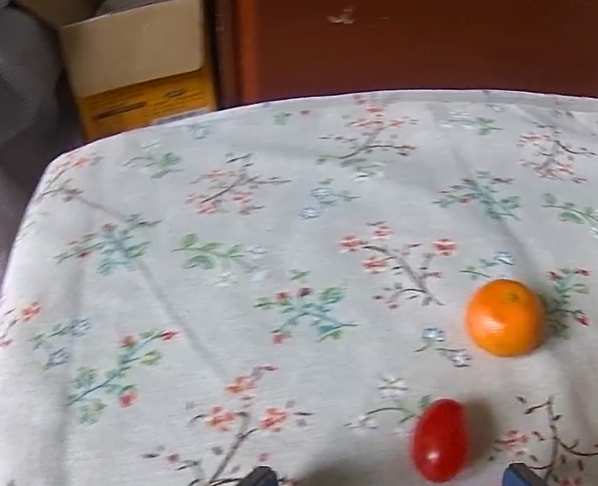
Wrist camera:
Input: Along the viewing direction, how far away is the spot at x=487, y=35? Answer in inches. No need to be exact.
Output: 13
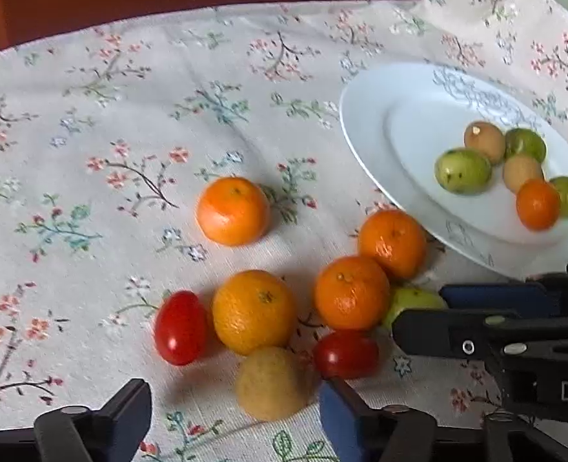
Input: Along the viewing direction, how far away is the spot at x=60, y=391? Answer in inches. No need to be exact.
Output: 6
